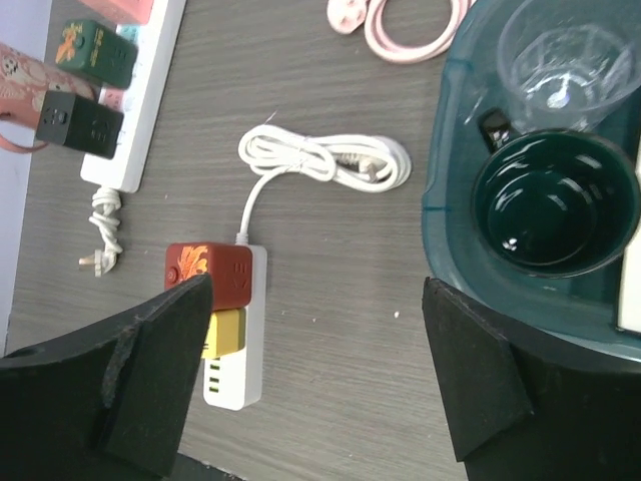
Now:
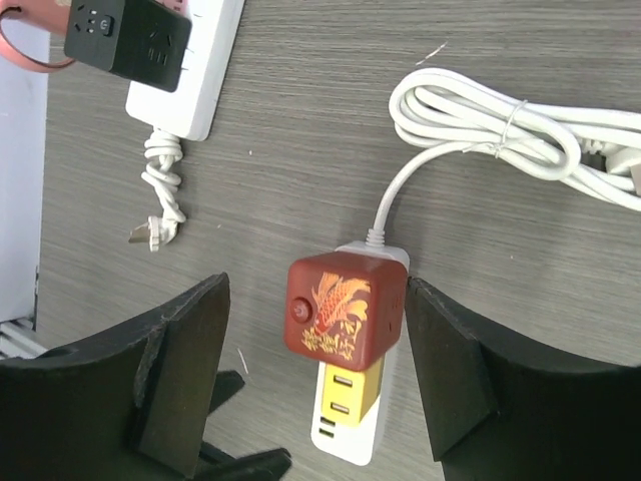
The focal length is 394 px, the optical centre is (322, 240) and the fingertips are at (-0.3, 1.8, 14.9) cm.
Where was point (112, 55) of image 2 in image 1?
[65, 135]
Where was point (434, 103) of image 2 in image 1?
[264, 146]
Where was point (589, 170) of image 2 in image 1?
[346, 172]
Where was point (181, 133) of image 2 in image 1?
[117, 186]
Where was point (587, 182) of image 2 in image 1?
[346, 179]
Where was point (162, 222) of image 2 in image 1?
[104, 253]
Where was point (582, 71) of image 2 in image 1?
[348, 119]
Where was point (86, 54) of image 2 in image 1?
[49, 136]
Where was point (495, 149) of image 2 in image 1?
[299, 168]
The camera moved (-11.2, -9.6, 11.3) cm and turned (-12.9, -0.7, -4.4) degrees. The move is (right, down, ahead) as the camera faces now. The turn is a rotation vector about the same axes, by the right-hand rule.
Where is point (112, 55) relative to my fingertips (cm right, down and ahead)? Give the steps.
Match in image 1: (65, 135)
Lens distortion: small
Without the rotation = (65, 135) rotated by (12.9, 0.7, 4.4) degrees = (60, 11)
Disparity in x = 60 − 112 = -52 px
Pixels from centre = 60 − 322 = -262 px
Depth = (focal length × move right − pixels from centre × move ahead) / disparity = (394 × (-11.2) − (-262) × 11.3) / (-52) = (-4412.8 − (-2960.6)) / (-52) = -1452.2 / (-52) = 27.9 cm
Right of the camera ≈ -15.0 cm
Down from the camera ≈ -13.2 cm
From the fingertips = (right, down, depth) − fingertips = (-15.0, -13.2, 27.9) − (-0.3, 1.8, 14.9) = (-14.7, -15.0, 13.0) cm
Between the fingers? no
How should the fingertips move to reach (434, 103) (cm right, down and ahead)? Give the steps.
Match in image 1: (264, 146)
Lens distortion: small
Without the rotation = (264, 146) rotated by (12.9, 0.7, 4.4) degrees = (276, 41)
Disparity in x = 276 − 434 = -158 px
Pixels from centre = 276 − 322 = -46 px
Depth = (focal length × move right − pixels from centre × move ahead) / disparity = (394 × (-11.2) − (-46) × 11.3) / (-158) = (-4412.8 − (-519.8)) / (-158) = -3893 / (-158) = 24.6 cm
Right of the camera = (x − centre x) × depth / focal length = (434 − 322) × 24.6 / 394 = 7.0 cm
Down from the camera = (y − centre y) × depth / focal length = (103 − 240) × 24.6 / 394 = -8.6 cm
From the fingertips = (right, down, depth) − fingertips = (7.0, -8.6, 24.6) − (-0.3, 1.8, 14.9) = (7.3, -10.4, 9.7) cm
Between the fingers? no
